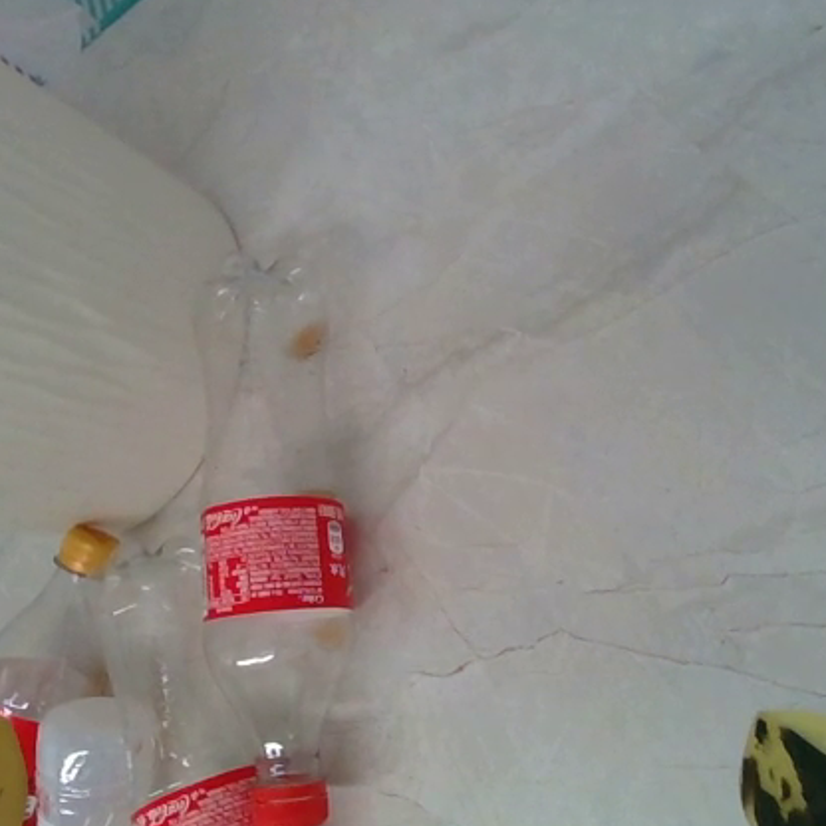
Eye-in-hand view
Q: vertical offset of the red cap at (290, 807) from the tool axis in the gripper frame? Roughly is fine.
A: The gripper's vertical error to the red cap at (290, 807), expressed in its own frame, is 18 cm down.
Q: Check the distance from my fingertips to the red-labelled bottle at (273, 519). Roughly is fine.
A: The gap is 22 cm.
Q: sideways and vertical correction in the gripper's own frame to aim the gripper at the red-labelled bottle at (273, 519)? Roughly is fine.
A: It's 4 cm to the left and 8 cm down.
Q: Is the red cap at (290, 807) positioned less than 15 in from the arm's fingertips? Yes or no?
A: yes
